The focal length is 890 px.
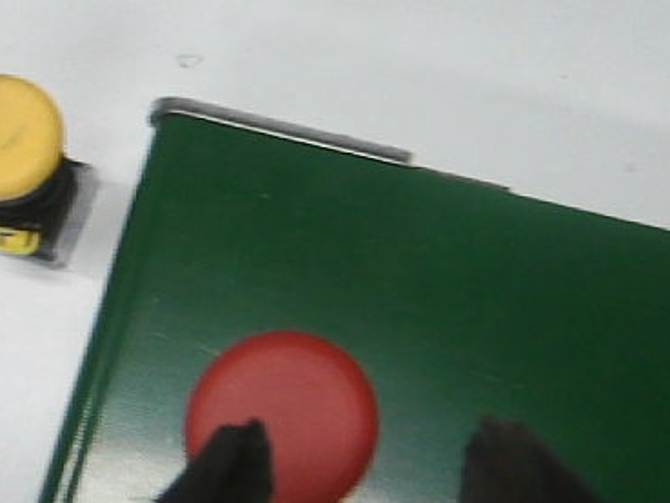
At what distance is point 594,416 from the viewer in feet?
0.837

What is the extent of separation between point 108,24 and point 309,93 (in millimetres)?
81

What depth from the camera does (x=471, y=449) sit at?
118 mm

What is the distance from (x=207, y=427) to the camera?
18.0 centimetres

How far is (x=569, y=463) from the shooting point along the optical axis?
0.823 ft

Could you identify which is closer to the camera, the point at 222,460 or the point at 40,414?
the point at 222,460

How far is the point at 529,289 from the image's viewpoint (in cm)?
26.4

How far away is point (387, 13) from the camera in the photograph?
362 millimetres

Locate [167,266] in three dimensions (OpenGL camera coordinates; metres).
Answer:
(-0.047, -0.004, -0.256)

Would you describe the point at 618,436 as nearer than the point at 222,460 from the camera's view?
No

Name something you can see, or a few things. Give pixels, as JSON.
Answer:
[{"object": "red cap", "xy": [280, 427]}]

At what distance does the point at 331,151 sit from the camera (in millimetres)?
269

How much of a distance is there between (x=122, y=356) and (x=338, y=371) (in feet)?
0.287

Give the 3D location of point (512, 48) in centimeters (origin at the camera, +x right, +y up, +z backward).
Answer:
(7.3, 8.3, -36.3)

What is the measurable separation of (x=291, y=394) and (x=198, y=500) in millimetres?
83

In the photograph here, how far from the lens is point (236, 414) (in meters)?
0.180

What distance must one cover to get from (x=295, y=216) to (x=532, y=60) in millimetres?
151

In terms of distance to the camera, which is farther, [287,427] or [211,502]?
[287,427]
